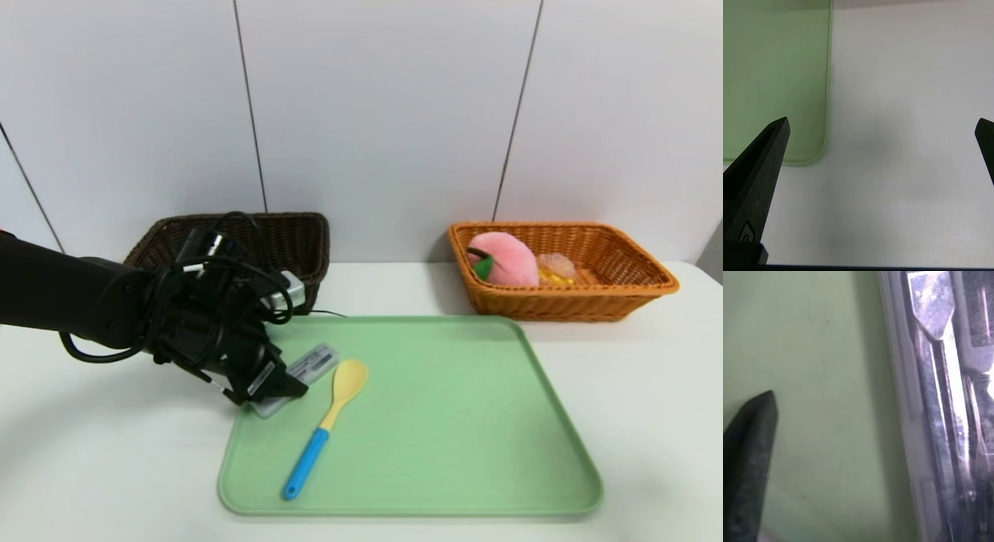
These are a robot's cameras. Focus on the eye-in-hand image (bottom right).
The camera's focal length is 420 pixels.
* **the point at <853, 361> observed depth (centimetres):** 12.0
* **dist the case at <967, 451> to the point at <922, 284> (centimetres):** 4.5
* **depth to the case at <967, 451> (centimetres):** 10.9
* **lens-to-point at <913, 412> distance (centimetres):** 11.0
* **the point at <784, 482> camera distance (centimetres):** 12.1
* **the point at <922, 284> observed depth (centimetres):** 10.8
